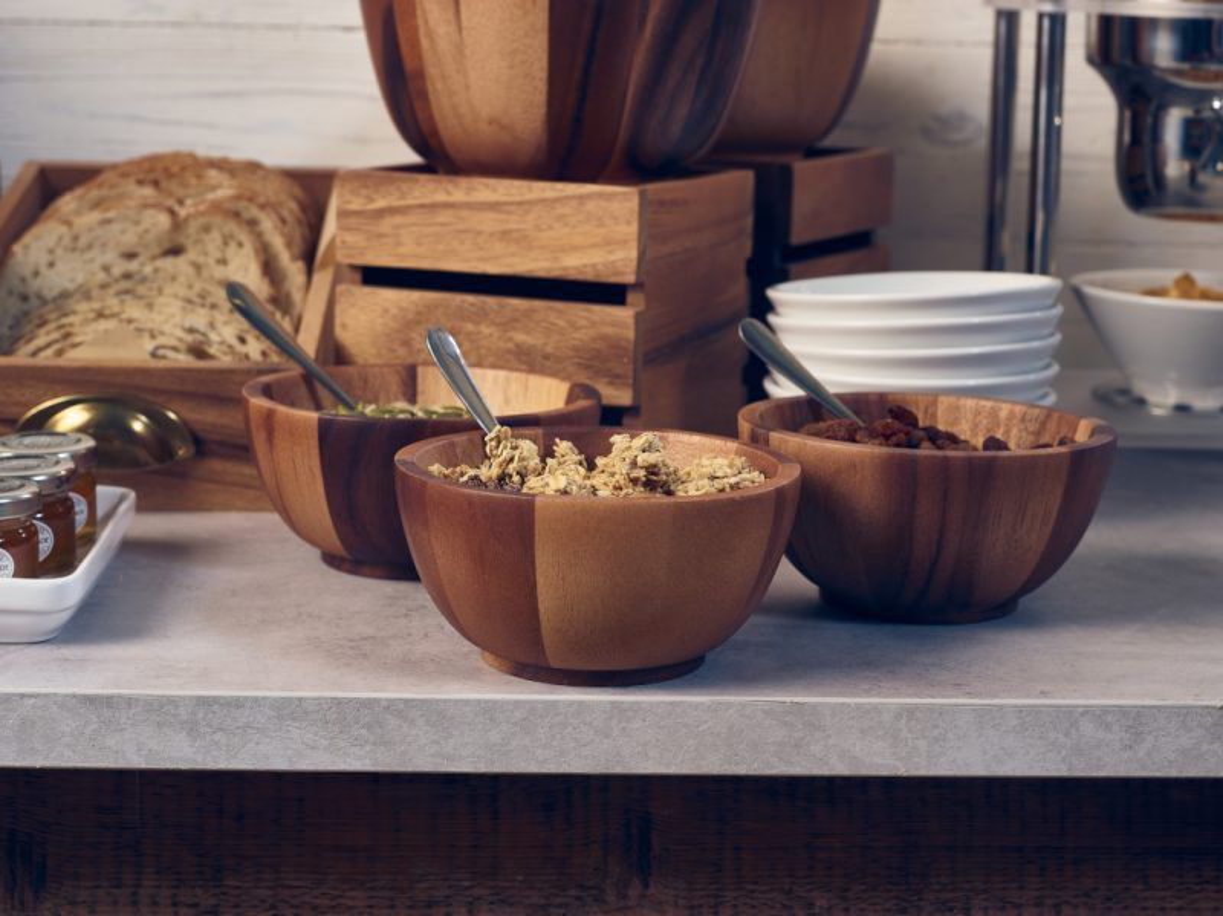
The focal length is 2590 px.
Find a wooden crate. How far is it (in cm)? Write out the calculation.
Position in the image: (555, 280)
Edge pixels: (338, 250), (745, 308)
Size in pixels = √((745 − 338)² + (308 − 250)²) = 411 px
Actual size ≈ 23.5 cm
Distance from the camera = focal length × actual size ÷ size in pixels = 2590 × 23.5 ÷ 411 = 148.1 cm
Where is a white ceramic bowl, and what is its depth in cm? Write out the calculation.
Position in the image: (914, 295)
Edge pixels: (771, 298), (1058, 292)
Size in pixels = √((1058 − 771)² + (298 − 292)²) = 287 px
Actual size ≈ 15.8 cm
Distance from the camera = focal length × actual size ÷ size in pixels = 2590 × 15.8 ÷ 287 = 142.6 cm
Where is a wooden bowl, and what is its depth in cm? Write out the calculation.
Position in the image: (593, 561)
Edge pixels: (413, 555), (777, 565)
Size in pixels = √((777 − 413)² + (565 − 555)²) = 364 px
Actual size ≈ 15.9 cm
Distance from the camera = focal length × actual size ÷ size in pixels = 2590 × 15.9 ÷ 364 = 113.1 cm
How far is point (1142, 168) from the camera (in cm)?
159.0
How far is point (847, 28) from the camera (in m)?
1.69
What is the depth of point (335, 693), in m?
1.16
